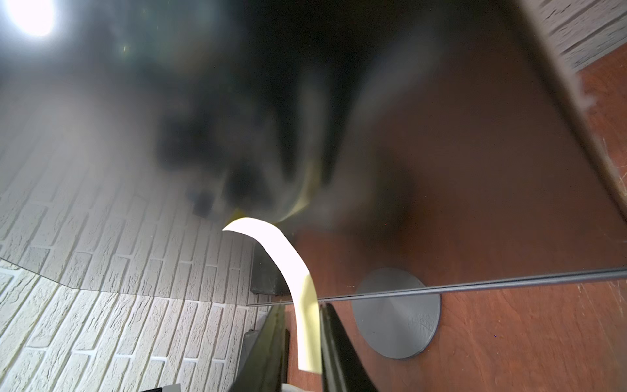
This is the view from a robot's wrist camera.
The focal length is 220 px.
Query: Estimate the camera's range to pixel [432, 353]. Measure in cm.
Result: ~34.3 cm
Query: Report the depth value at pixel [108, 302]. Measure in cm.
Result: ~66.1 cm
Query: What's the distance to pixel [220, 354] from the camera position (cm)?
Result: ~77.1 cm
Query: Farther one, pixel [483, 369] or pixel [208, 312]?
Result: pixel [208, 312]
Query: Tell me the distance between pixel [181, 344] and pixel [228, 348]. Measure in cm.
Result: ~16.0 cm
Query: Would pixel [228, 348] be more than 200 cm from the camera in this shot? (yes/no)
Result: no
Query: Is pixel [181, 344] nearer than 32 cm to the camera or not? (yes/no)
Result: no
